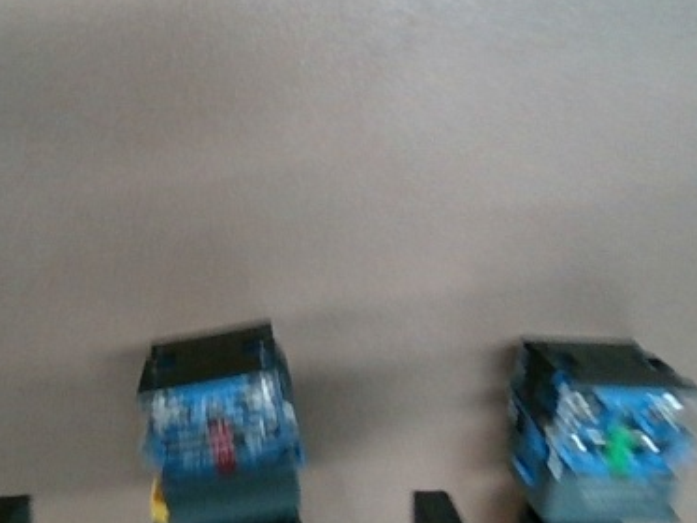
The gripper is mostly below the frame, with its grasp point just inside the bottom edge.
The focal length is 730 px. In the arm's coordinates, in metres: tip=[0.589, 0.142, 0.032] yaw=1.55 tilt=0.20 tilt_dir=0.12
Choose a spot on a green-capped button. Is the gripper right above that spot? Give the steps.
Green-capped button: at (238, 518)
Going straight down, the gripper lands at: (222, 504)
Error right in the picture ~ 0.003 m
Error up in the picture ~ -0.005 m
Picture right, in the arm's axes = (cos(yaw), sin(yaw)) = (cos(1.55), sin(1.55)) = (0.021, 1.000)
Picture up, in the arm's axes = (-sin(yaw), cos(yaw)) = (-1.000, 0.021)
Move = error right * picture right + error up * picture up = 0.003 * (0.021, 1.000) + (-0.005) * (-1.000, 0.021) = (0.005, 0.003) m
New position = tip + move = (0.589, 0.142) + (0.005, 0.003) = (0.594, 0.145) m
Distance to move = sqrt(0.005**2 + 0.003**2) = 0.006 m
Lined up (within 0.02 m)? 0.006 < 0.02, so yes
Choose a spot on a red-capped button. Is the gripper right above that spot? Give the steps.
Red-capped button: at (598, 454)
Going straight down, the gripper lands at: (222, 504)
Error right in the picture ~ 0.091 m
Error up in the picture ~ 0.005 m
Picture right, in the arm's axes = (cos(yaw), sin(yaw)) = (cos(1.55), sin(1.55)) = (0.021, 1.000)
Picture up, in the arm's axes = (-sin(yaw), cos(yaw)) = (-1.000, 0.021)
Move = error right * picture right + error up * picture up = 0.091 * (0.021, 1.000) + 0.005 * (-1.000, 0.021) = (-0.003, 0.091) m
New position = tip + move = (0.589, 0.142) + (-0.003, 0.091) = (0.586, 0.233) m
Distance to move = sqrt((-0.003)**2 + 0.091**2) = 0.091 m
Lined up (within 0.02 m)? 0.091 >= 0.02, so no
